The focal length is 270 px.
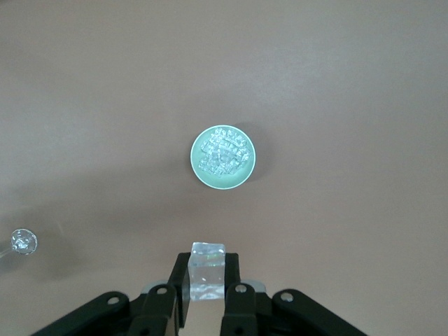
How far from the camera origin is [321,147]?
0.599m

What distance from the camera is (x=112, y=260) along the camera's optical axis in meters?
0.687

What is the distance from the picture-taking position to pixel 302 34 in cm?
55.5

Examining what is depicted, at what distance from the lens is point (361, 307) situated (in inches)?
26.50

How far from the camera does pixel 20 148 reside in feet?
2.101

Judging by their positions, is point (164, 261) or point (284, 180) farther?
point (164, 261)

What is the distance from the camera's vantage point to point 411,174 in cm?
59.9

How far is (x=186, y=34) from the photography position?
569mm

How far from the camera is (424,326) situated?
673 mm

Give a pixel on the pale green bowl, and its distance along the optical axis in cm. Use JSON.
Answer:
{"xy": [224, 157], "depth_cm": 59.3}

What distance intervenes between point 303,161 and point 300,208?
0.112 m

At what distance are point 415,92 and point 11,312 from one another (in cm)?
114.2

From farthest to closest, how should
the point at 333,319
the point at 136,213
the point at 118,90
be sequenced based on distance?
the point at 136,213 > the point at 118,90 > the point at 333,319

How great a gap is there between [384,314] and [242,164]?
527 mm

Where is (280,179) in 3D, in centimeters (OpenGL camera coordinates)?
(12.5, -2.2, -61.9)

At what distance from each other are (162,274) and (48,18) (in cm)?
64.2

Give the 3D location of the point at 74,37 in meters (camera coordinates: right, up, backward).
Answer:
(-0.329, 0.285, -0.584)

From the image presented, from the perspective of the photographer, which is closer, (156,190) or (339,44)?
(339,44)
